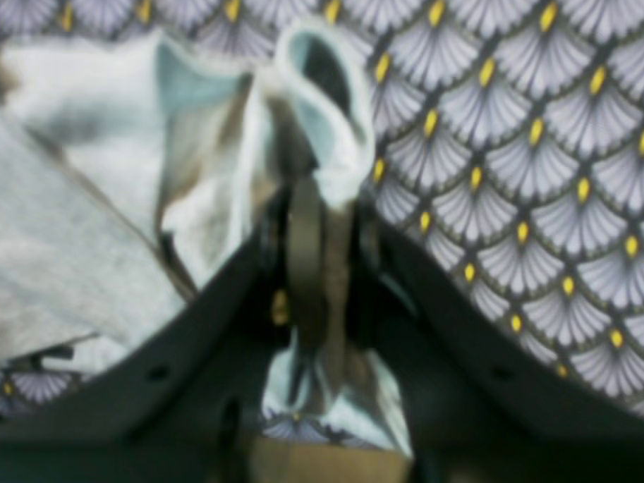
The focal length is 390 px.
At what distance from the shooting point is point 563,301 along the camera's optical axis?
0.156m

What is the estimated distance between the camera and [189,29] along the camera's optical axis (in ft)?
0.507

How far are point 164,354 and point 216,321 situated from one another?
10 millimetres

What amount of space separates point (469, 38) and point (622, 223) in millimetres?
93

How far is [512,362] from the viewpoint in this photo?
0.061 meters

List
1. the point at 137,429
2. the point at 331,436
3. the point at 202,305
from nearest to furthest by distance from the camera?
the point at 137,429, the point at 202,305, the point at 331,436

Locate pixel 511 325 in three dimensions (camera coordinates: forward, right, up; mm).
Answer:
(161, 80, -36)

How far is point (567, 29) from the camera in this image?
13.5 cm

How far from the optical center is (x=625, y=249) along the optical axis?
148 millimetres

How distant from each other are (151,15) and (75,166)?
0.067m

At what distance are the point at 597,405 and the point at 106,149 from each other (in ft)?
0.516

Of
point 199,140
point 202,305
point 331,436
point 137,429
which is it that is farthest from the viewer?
point 331,436

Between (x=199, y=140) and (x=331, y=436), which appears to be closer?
(x=199, y=140)

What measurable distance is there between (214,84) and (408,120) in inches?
2.87

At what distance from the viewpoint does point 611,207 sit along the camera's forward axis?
145mm

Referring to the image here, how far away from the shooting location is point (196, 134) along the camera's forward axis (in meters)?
0.140

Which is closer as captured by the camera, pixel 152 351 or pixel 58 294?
pixel 152 351

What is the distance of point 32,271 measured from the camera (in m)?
0.154

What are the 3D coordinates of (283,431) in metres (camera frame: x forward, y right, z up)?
(0.189, -0.019, -0.093)

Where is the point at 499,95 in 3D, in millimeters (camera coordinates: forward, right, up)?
(143, 67, 55)

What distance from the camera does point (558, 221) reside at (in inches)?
5.89

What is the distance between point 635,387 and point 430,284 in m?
0.146

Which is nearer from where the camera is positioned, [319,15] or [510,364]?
[510,364]
